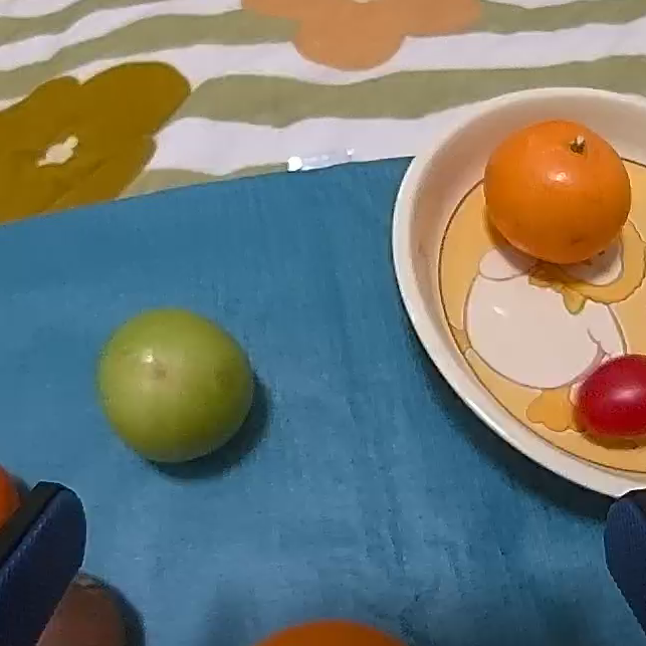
If you kept only the pixel columns with index above width / 2, would the apple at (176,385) still be visible?
Answer:
no
If some code reports x(the apple) < x(the red tomato-like fruit at (628,399)) for this photo, which way across the image, right or left, does its x-axis run?
Answer:
right
